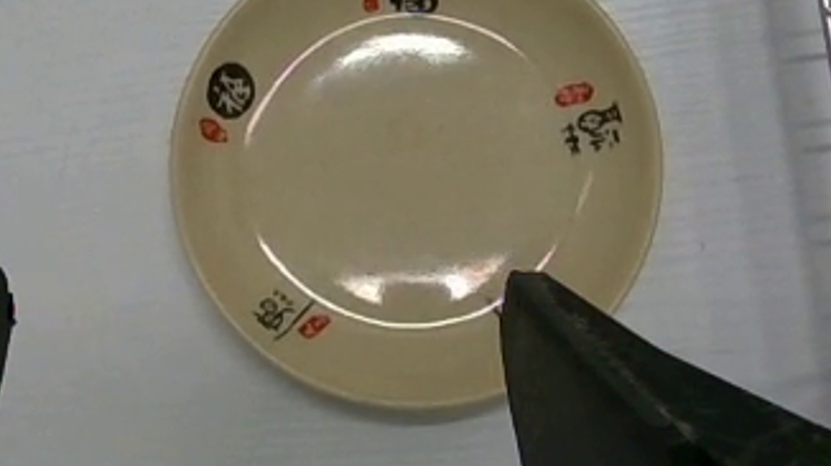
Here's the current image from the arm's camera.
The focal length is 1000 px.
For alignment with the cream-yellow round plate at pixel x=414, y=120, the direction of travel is right.
